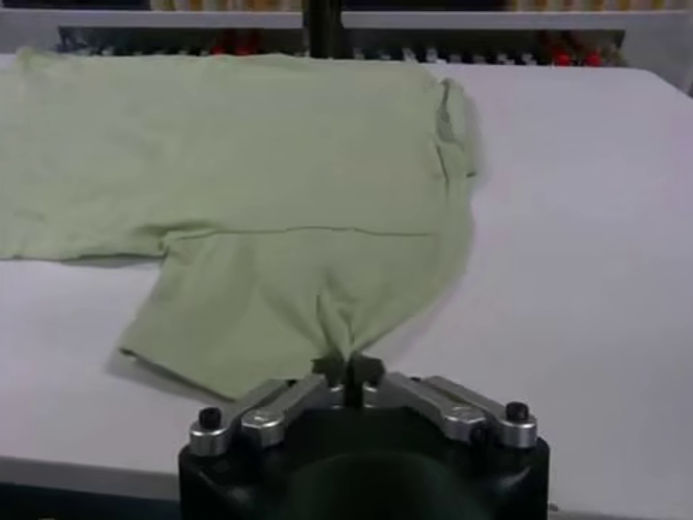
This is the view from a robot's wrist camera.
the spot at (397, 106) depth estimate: 50 centimetres
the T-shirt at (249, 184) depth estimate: 38 centimetres
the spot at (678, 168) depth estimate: 40 centimetres
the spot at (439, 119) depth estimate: 47 centimetres
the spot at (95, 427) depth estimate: 21 centimetres
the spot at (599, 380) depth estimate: 23 centimetres
